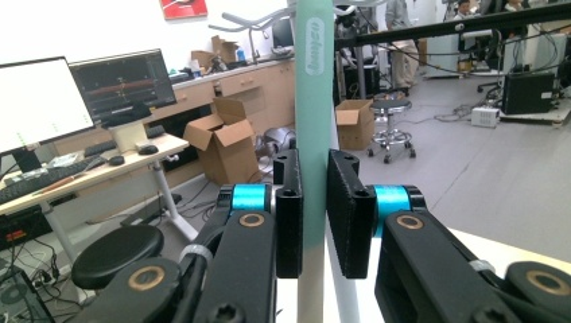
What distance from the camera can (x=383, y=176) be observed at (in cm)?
206.6

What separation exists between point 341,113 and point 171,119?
4.637 ft

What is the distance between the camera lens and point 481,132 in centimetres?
246.0

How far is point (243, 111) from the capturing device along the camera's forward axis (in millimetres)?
2143

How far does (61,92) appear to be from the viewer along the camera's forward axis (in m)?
1.339

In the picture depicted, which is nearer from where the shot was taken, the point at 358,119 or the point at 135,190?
the point at 135,190

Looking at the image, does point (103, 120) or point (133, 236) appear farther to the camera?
point (103, 120)

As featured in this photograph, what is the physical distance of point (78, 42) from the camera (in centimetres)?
219.9

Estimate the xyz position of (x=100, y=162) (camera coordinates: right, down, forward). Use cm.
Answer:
(-86.3, 0.2, 135.3)

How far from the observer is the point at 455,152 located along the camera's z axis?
2205mm

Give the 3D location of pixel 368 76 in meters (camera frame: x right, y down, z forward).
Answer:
(1.122, -1.166, 3.966)

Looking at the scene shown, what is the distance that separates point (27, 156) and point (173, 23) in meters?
1.797

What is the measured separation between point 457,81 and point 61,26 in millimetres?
4692

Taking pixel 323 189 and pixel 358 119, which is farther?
pixel 358 119

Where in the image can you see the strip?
[313, 121]

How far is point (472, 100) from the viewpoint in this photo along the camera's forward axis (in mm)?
3311

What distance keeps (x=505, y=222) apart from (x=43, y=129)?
7.365ft

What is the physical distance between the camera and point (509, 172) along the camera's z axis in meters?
1.828
